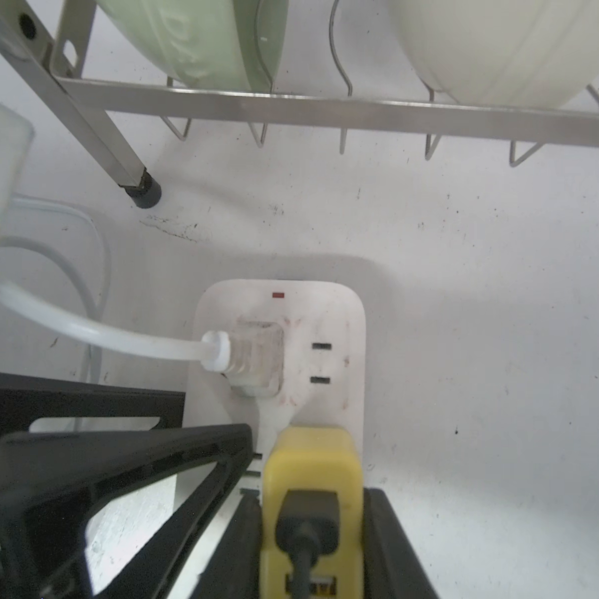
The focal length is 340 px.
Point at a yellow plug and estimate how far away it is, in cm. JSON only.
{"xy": [312, 467], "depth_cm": 8.0}
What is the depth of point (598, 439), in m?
0.159
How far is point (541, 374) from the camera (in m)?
0.165
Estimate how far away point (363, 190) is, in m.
0.186
